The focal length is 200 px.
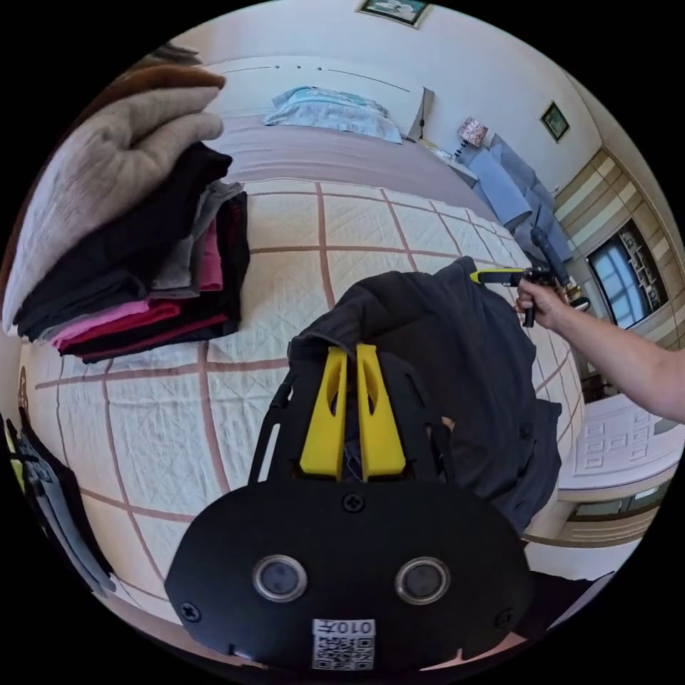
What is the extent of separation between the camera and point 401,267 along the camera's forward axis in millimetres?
339

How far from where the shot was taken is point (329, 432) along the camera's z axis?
0.238ft

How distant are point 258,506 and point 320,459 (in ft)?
0.088

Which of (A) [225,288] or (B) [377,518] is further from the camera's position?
(A) [225,288]

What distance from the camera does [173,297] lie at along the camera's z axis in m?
0.136

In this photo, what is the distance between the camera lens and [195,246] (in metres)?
0.157

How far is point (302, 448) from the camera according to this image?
67mm

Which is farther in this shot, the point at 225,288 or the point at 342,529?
the point at 225,288

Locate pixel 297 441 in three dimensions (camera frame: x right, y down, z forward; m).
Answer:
(-0.018, 0.034, 0.069)

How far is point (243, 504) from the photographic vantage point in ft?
0.142

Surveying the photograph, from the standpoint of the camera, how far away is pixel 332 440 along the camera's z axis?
70mm

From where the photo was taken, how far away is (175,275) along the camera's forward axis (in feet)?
0.410

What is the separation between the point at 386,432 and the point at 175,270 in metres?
0.195

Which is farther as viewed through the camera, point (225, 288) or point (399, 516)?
point (225, 288)

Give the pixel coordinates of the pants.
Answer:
(457, 357)

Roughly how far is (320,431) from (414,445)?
0.036 metres

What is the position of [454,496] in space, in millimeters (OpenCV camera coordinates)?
(33, 44, 45)
